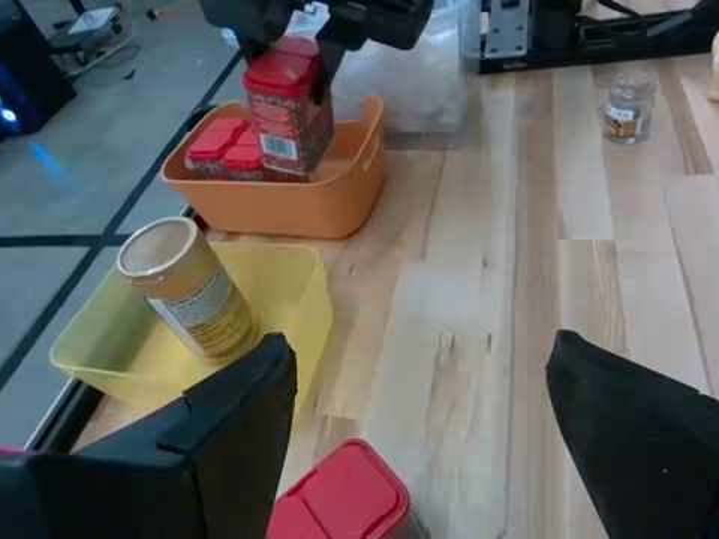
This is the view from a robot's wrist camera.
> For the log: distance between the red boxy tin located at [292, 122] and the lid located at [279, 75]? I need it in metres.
about 0.034 metres
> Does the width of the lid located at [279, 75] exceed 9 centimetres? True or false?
false
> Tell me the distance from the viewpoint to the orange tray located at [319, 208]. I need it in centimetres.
about 43.8 centimetres
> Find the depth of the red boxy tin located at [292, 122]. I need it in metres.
about 0.364 metres
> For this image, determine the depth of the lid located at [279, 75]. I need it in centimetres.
about 34.5 centimetres
